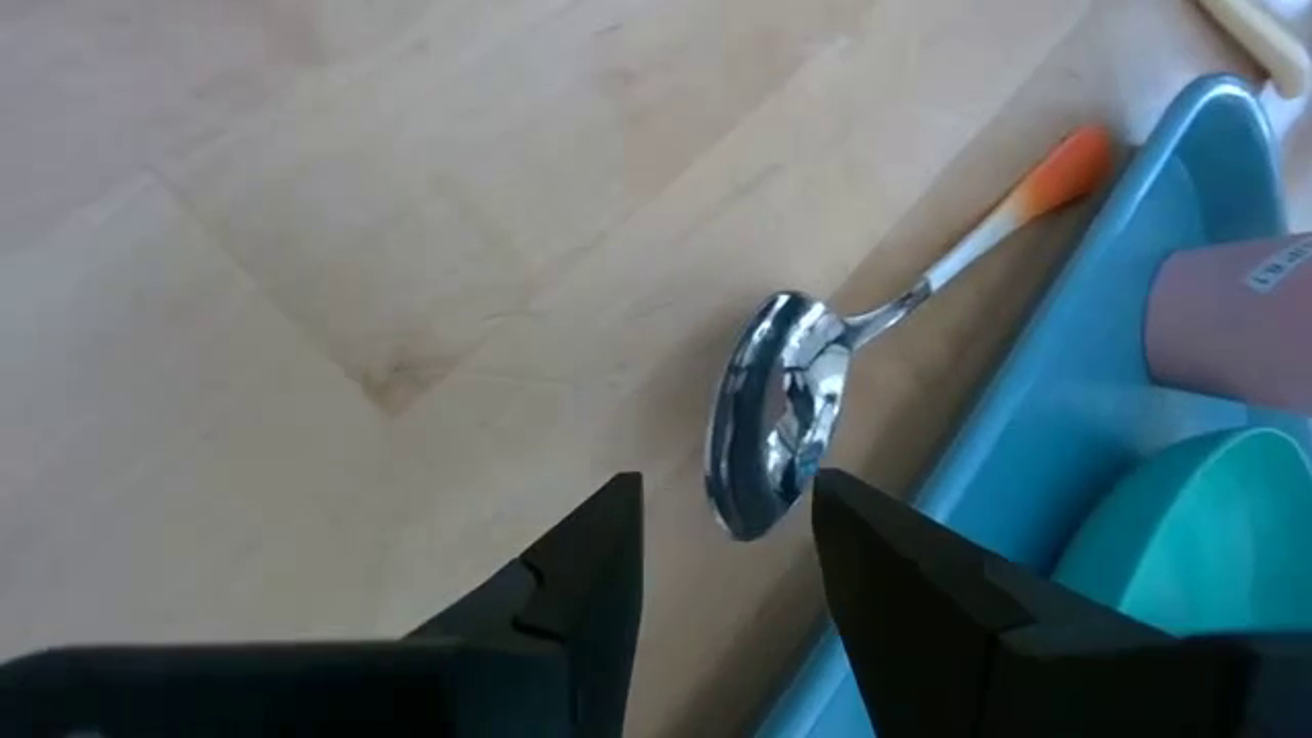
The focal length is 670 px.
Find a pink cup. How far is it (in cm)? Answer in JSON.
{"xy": [1226, 331], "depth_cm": 22.6}
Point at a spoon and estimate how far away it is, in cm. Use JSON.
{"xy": [767, 439], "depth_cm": 11.6}
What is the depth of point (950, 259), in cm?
17.1
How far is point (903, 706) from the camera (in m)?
0.075
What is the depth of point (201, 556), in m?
0.087
